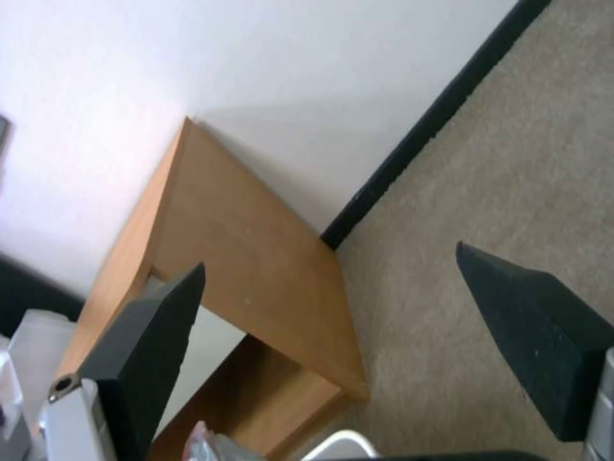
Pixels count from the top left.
[request] What's the camera depth reading for pixel [420, 274]?
[reply] 0.617 m
[request] If I'm looking through this camera, how far away is pixel [350, 214]?
[reply] 0.792 m
[request] What distance is pixel [329, 199] from the camera at?
[reply] 0.767 m
[request] Find the distance between pixel [338, 32] and the camera.
[reply] 0.591 m
[request] what depth is pixel [434, 349] at
[reply] 0.539 m
[request] What's the z-distance of pixel [377, 278] from the camera?
[reply] 0.696 m
